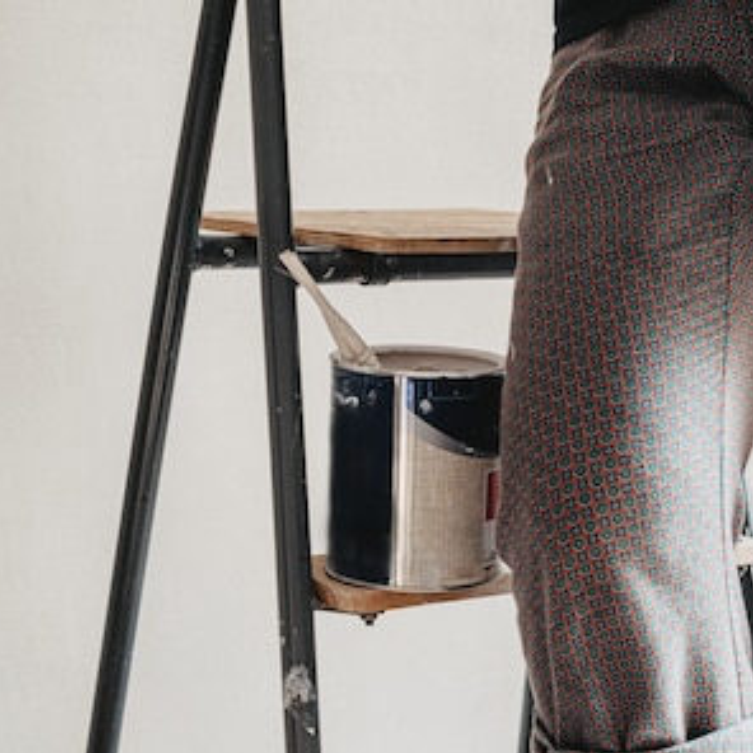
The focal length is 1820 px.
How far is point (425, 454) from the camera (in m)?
0.97
